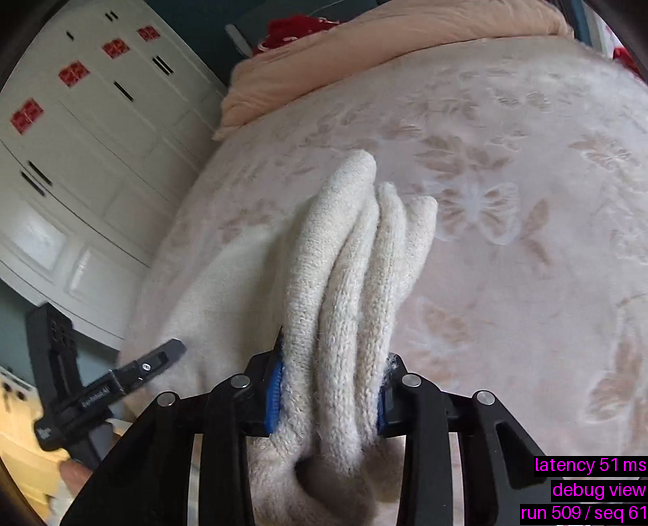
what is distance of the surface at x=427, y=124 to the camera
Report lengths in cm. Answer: 33.1 cm
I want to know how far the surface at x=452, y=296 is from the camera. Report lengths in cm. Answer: 18.6 cm
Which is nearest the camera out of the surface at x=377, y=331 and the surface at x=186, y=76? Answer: the surface at x=377, y=331
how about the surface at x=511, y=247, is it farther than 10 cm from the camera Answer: yes
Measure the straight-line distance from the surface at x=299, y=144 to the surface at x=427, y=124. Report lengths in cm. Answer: 27.7 cm
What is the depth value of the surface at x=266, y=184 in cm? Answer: 45.9 cm
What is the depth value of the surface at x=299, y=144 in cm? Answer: 49.3 cm
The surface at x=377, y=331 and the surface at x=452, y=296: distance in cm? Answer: 12.6 cm
